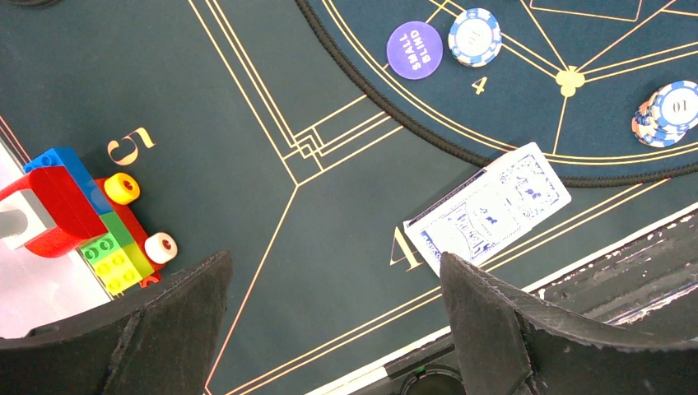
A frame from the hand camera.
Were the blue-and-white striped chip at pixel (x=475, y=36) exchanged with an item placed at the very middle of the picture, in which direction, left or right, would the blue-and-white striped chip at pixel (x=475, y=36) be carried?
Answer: Left
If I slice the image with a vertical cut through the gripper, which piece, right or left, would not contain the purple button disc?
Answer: Left
